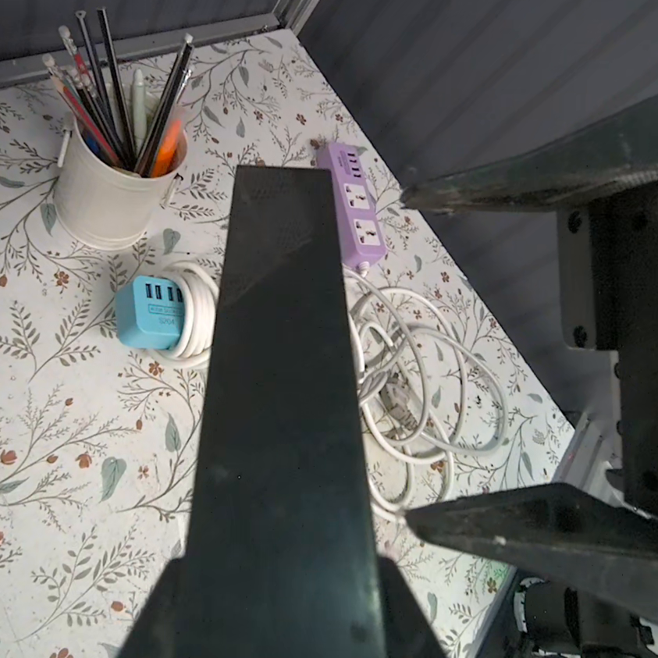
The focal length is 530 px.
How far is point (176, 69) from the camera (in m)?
0.427
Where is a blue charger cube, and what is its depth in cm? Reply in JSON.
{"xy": [155, 314], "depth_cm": 43.3}
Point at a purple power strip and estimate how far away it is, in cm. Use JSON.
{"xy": [358, 210], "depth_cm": 66.5}
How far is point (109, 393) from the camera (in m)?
0.455
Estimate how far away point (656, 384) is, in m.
0.160
